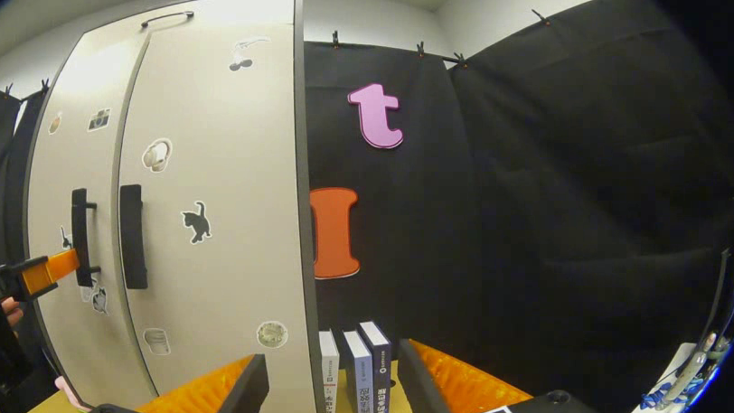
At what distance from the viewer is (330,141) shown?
96.0cm

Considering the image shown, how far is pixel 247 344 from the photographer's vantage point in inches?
14.14

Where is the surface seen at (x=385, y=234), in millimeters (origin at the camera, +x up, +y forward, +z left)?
(-106, 969, -64)

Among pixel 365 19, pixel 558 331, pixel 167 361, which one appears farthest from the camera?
pixel 365 19

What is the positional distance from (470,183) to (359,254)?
537mm

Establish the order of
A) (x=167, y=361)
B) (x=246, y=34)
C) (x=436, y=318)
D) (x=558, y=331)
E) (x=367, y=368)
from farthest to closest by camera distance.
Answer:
(x=436, y=318) → (x=558, y=331) → (x=367, y=368) → (x=246, y=34) → (x=167, y=361)

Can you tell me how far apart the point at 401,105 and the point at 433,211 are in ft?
1.575

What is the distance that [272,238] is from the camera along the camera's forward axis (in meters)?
0.383

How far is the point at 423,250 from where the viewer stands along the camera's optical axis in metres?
0.999

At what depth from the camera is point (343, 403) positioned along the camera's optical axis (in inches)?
26.73

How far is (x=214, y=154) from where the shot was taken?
1.214 ft

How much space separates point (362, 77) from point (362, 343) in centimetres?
104.2

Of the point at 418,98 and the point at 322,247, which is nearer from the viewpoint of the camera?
the point at 322,247

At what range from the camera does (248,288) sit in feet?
1.207

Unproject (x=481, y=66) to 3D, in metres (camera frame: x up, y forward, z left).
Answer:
(0.703, 1.073, -0.526)

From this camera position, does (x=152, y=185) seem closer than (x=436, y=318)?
Yes

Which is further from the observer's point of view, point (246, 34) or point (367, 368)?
point (367, 368)

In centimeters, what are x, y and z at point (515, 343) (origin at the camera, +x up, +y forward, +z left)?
(-55.3, 86.3, -58.0)

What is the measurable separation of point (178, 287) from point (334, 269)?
0.579m

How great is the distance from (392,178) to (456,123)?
1.356 ft

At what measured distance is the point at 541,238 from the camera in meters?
0.862

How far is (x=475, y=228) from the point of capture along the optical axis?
3.486 feet

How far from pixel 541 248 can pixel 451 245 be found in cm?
34.0
